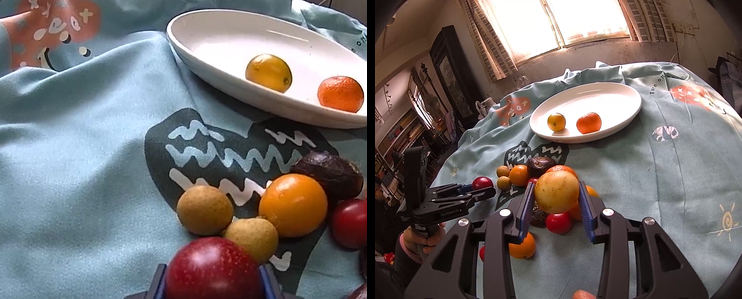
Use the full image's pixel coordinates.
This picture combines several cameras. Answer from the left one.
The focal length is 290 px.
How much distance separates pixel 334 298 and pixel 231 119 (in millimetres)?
145

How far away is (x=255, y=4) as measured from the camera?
417 millimetres

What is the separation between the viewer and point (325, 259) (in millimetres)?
144

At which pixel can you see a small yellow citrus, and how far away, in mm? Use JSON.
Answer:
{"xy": [269, 74], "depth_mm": 226}

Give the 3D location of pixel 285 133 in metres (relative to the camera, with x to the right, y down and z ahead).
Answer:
(0.080, -0.014, 0.221)

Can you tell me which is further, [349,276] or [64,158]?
[64,158]

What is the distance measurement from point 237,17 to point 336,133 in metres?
0.232

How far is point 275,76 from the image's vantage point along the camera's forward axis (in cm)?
22.5

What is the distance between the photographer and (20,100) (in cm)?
19.6

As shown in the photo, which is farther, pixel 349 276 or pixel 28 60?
pixel 28 60

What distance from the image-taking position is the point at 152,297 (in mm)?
89

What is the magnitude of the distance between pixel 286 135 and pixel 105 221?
15.0 centimetres

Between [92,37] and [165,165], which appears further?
[92,37]

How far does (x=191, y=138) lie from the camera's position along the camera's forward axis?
0.619 feet

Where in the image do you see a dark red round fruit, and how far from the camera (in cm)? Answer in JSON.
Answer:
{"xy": [214, 282], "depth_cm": 9.0}

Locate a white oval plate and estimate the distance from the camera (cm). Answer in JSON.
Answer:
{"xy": [214, 35], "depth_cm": 34.5}

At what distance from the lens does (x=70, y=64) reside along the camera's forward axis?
0.864 feet

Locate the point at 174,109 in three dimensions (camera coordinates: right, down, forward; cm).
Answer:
(-0.7, -3.0, 21.2)

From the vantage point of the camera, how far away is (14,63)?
24.9cm

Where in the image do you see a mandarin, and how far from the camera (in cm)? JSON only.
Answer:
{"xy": [340, 94], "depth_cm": 22.6}

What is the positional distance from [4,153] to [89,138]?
6.0cm
